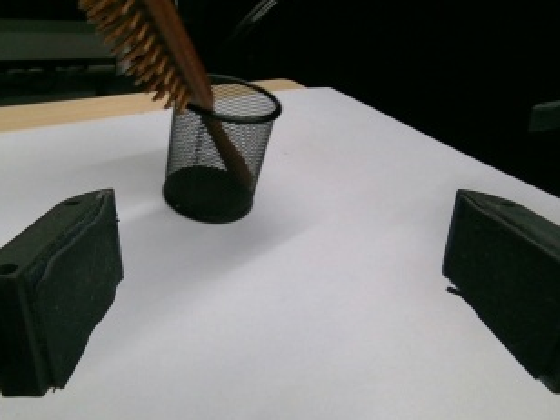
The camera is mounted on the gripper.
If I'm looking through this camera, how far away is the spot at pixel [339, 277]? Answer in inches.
In this image, the depth of the spot at pixel [339, 277] is roughly 12.6in.
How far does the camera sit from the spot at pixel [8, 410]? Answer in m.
The camera sees the spot at pixel [8, 410] at a depth of 0.181m.
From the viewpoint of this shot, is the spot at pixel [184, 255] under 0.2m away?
no
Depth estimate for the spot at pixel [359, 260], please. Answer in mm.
From the viewpoint of this photo, the spot at pixel [359, 260] is 343mm away.
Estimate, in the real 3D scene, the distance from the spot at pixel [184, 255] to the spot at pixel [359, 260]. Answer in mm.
distance from the spot at pixel [184, 255] to the spot at pixel [359, 260] is roughly 148mm
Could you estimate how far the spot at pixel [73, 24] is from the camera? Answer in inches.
The estimated depth of the spot at pixel [73, 24] from the camera is 61.6in.
